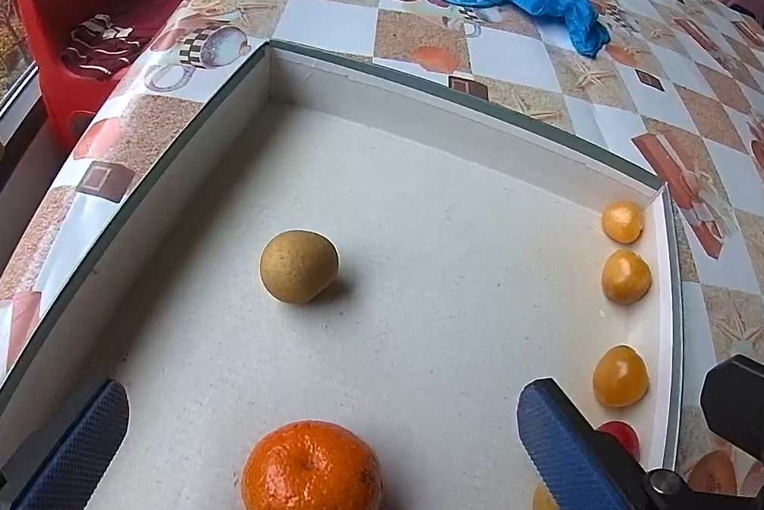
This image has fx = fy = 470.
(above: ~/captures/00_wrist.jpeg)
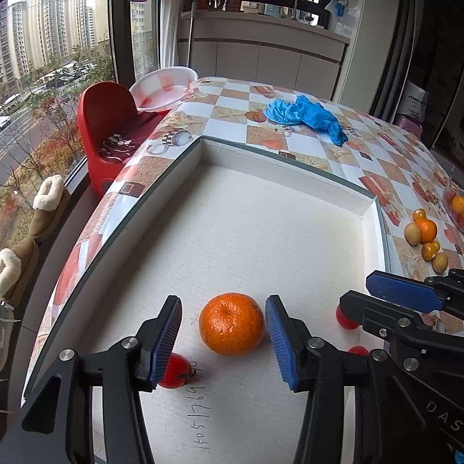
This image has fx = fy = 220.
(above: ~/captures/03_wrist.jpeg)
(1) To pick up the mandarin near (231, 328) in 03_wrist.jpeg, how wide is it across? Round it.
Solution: 4 cm or so.
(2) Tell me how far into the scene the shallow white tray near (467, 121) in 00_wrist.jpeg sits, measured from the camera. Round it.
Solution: About 21 cm.
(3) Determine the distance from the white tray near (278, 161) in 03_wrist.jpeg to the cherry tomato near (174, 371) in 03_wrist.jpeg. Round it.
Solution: The distance is about 21 cm.
